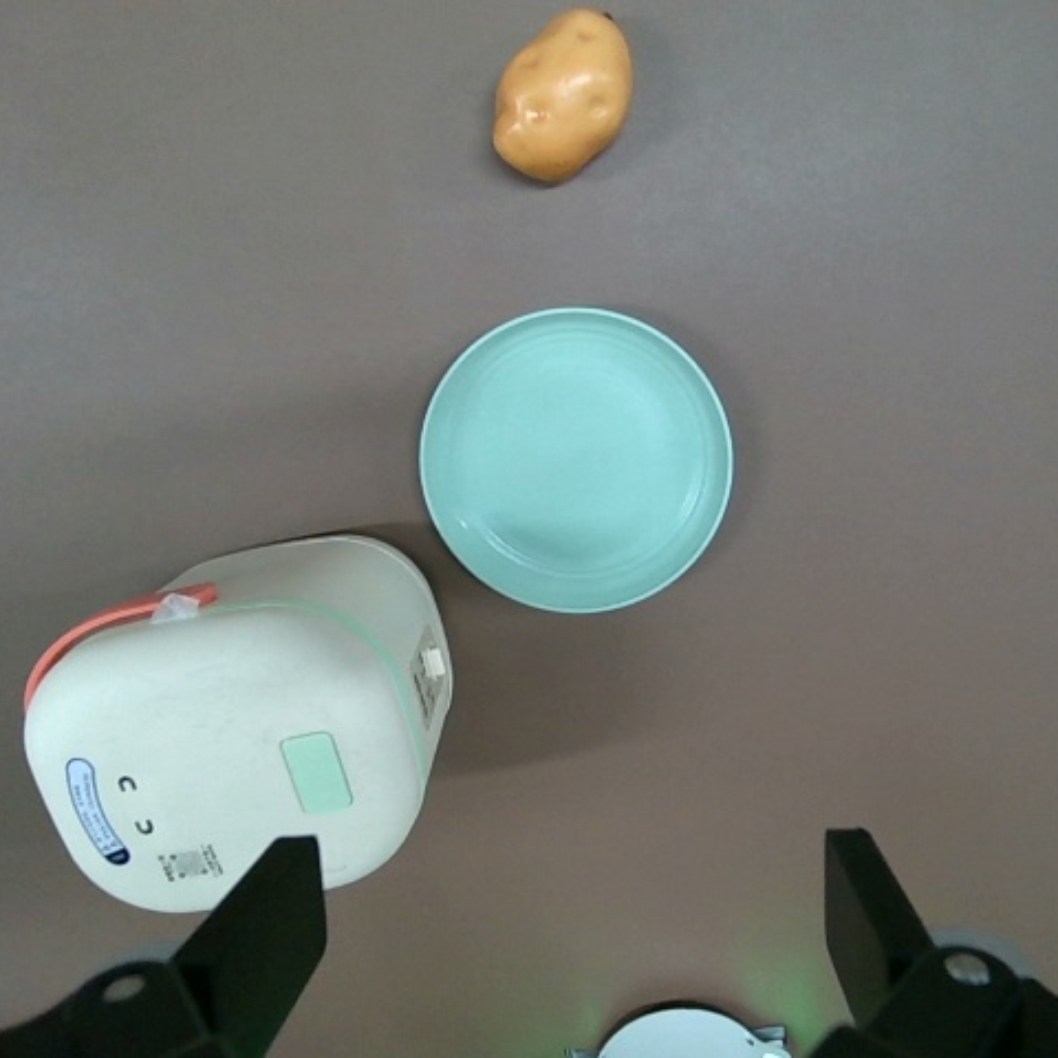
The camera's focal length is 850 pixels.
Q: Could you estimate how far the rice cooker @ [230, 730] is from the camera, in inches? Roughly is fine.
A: ~16 in
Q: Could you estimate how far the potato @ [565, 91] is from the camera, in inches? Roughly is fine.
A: ~18 in
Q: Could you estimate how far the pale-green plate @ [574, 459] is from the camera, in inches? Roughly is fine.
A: ~22 in
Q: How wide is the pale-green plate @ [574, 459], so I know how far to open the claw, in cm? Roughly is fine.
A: ~20 cm
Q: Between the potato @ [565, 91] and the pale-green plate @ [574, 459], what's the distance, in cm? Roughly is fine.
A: ~22 cm
